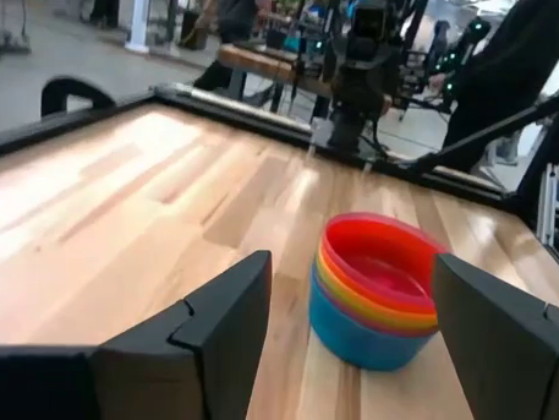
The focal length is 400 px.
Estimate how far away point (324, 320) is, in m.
0.31
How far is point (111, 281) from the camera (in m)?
0.32
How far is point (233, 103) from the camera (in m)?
0.85
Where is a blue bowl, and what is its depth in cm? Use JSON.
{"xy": [378, 352], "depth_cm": 29.7}
